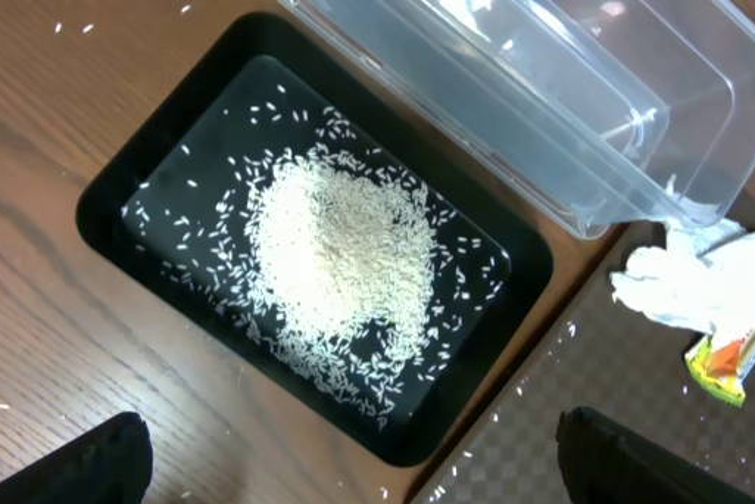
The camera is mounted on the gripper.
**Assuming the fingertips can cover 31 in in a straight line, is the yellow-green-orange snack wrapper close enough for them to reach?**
yes

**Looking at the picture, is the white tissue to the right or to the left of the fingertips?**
right

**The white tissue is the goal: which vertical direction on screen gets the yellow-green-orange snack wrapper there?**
up

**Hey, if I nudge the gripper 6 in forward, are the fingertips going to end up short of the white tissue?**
yes

